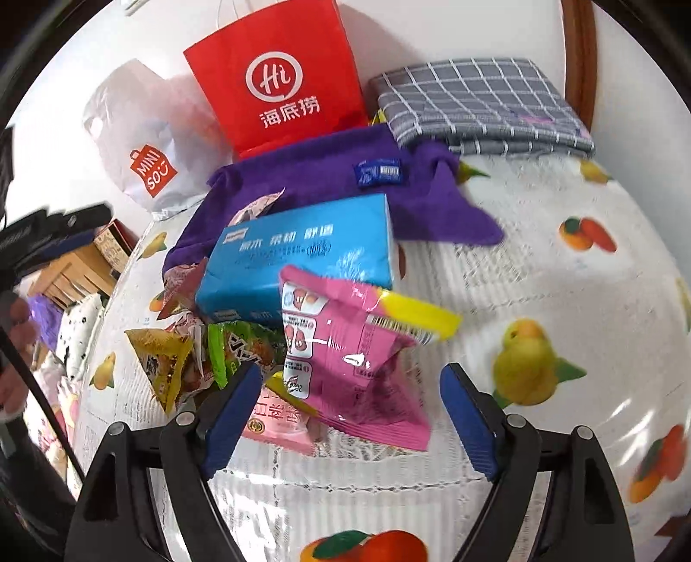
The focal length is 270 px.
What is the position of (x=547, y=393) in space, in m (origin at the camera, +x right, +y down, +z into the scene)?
(0.134, 0.067, 0.135)

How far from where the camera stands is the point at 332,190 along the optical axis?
31.0 cm

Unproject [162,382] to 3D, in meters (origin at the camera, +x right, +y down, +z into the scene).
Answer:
(-0.148, 0.069, 0.162)

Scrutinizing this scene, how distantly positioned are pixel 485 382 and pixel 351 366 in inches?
3.88

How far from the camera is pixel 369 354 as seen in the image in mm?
120

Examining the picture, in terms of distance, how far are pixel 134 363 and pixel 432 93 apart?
57.3 centimetres

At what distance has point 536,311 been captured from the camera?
17.0 cm

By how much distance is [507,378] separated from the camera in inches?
5.95

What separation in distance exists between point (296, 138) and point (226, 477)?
0.447 metres

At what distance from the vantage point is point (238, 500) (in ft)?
0.462

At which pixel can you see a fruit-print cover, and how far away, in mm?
[540, 303], 172 mm

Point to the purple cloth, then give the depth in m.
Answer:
(320,173), 0.345 m

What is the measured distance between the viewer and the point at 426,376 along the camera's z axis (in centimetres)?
16.9

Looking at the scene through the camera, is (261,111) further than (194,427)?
Yes

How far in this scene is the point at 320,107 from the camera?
1.063 feet

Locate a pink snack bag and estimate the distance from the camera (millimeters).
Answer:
(350, 350), 122 millimeters

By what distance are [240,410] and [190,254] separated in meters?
0.260

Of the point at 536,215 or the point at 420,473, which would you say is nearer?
the point at 420,473

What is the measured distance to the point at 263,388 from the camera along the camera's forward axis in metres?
0.161

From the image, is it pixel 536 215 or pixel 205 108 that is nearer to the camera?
pixel 536 215
